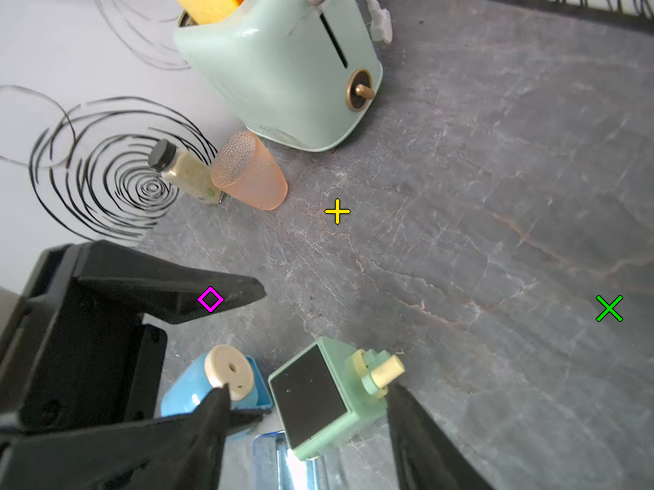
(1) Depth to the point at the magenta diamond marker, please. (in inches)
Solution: around 5.5 inches
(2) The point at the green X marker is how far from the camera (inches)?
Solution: around 7.5 inches
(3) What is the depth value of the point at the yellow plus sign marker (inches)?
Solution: around 12.6 inches
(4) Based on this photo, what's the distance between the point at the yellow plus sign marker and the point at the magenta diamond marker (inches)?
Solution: around 8.0 inches
